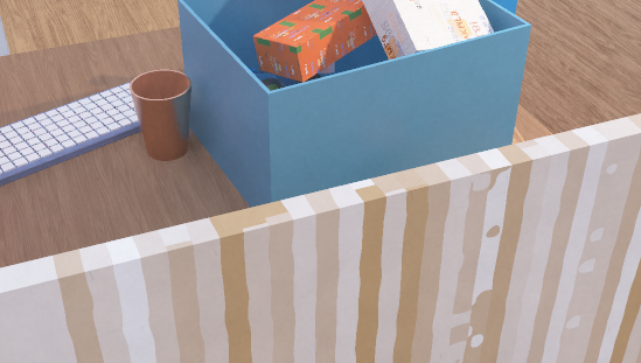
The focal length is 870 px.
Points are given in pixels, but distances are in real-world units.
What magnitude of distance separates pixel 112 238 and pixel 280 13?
43.6 cm

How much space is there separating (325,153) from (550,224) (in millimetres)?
555

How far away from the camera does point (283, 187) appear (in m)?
1.126

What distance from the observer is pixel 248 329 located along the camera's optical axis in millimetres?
543

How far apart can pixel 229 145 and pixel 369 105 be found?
0.720ft

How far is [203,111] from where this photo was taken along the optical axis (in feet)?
4.211

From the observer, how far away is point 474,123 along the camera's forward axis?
4.067ft

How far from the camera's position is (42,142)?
1.314 metres

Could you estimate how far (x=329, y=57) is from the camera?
3.978 ft

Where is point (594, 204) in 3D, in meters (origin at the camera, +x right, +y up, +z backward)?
(0.192, -0.016, -0.608)

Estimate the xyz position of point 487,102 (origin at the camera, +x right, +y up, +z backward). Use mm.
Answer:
(236, 112, -1229)

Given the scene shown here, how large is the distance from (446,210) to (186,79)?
2.621ft

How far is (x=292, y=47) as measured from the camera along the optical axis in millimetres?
1162

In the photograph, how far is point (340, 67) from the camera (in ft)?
4.761

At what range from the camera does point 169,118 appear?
1.251 meters

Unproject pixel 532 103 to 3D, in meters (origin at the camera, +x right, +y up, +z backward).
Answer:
(0.489, 0.180, -1.997)
